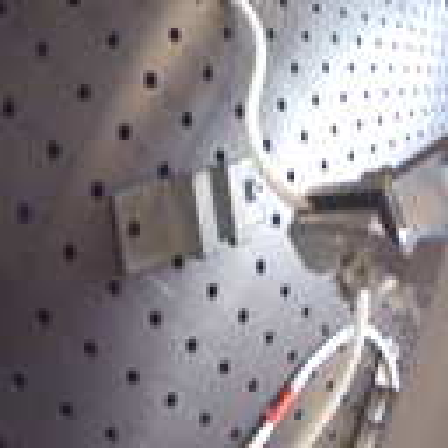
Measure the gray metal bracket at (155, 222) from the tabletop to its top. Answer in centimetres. 2.9
